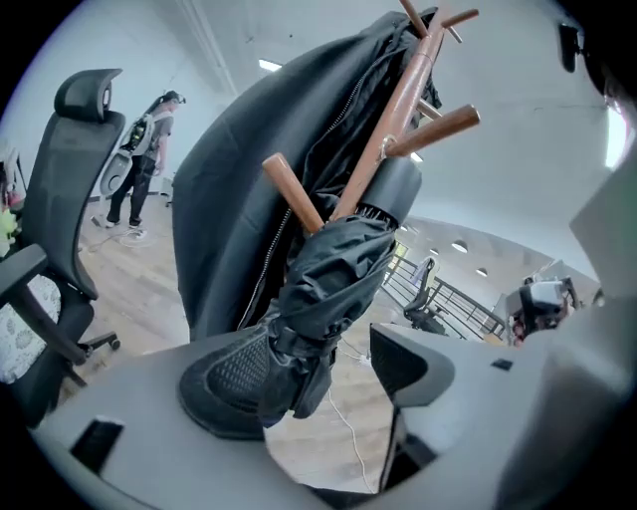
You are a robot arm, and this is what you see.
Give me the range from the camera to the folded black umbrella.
0.12 m.
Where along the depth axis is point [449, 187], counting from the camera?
2.85 m.
